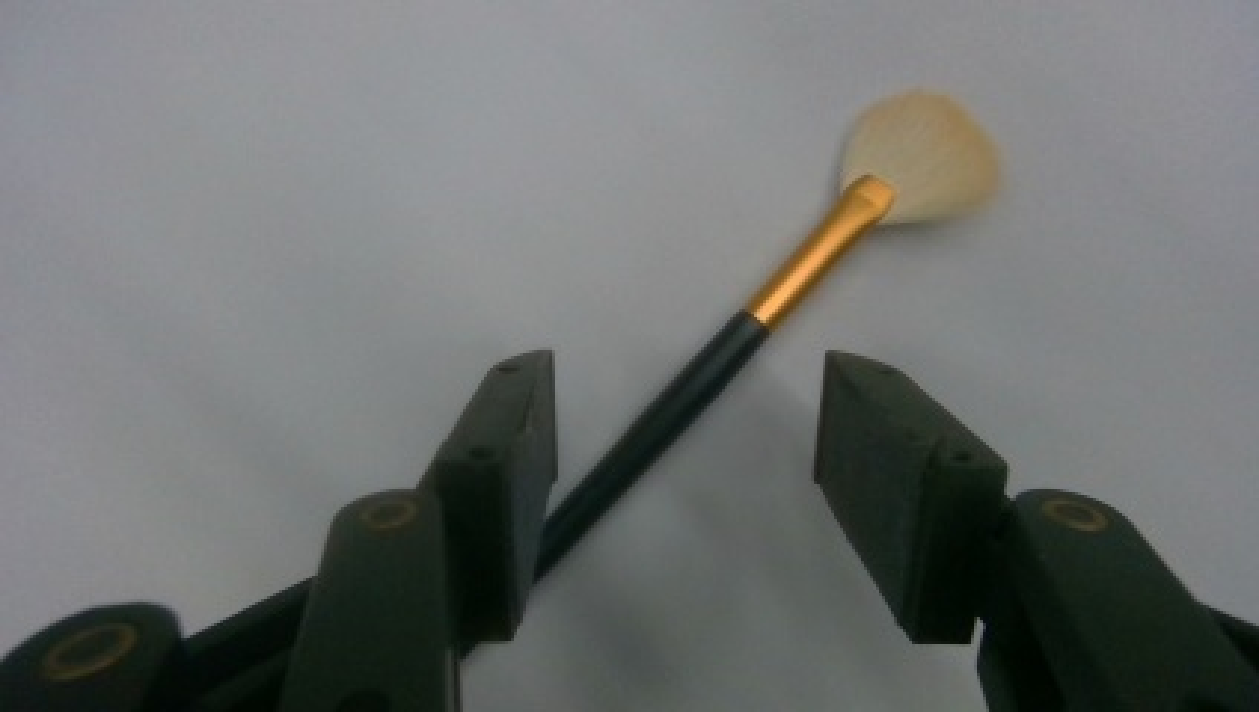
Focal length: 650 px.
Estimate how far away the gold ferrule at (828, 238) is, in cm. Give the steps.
Physical size: about 3.5 cm
Opposite edges: (753, 317), (883, 182)
Size in pixels = sqrt((883 - 753)^2 + (317 - 182)^2) = 187 px
Distance = focal length * physical size / size in pixels = 650 * 3.5 / 187 = 12.2 cm
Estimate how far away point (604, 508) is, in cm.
11.6
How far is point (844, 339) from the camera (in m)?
0.12
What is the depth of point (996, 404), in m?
0.12
